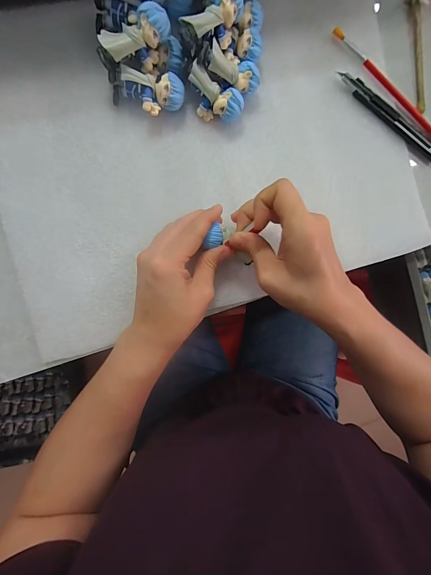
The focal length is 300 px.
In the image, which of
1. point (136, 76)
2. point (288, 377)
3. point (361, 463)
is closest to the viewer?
point (361, 463)

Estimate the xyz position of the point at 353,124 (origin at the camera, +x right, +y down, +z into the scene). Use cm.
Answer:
(14.4, -16.9, 30.1)

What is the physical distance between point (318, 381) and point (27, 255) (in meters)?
0.439

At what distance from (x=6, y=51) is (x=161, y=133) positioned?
0.495ft

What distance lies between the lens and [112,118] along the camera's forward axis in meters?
0.276

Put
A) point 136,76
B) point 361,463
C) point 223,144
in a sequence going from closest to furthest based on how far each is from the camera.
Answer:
point 361,463 < point 136,76 < point 223,144

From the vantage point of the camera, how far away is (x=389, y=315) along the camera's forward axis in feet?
1.771

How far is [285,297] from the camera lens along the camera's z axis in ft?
0.743

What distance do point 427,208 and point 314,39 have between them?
213 millimetres

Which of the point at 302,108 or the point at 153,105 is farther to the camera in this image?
the point at 302,108

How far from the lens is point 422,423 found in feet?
0.862

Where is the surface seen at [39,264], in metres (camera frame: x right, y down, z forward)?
(-0.154, -0.020, 0.266)

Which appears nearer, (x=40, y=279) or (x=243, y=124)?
(x=40, y=279)

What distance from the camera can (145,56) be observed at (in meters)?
0.250

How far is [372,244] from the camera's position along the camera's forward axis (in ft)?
0.999

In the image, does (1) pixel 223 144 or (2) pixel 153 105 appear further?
(1) pixel 223 144

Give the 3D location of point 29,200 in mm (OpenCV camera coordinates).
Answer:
(-164, -77, 265)

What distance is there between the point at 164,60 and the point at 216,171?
103 mm

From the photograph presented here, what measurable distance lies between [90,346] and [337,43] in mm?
386

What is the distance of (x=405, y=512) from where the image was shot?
0.191 metres

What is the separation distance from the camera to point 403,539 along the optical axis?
0.176 meters

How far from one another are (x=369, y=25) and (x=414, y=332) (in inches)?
17.05

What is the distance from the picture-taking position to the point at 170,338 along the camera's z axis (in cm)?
23.5
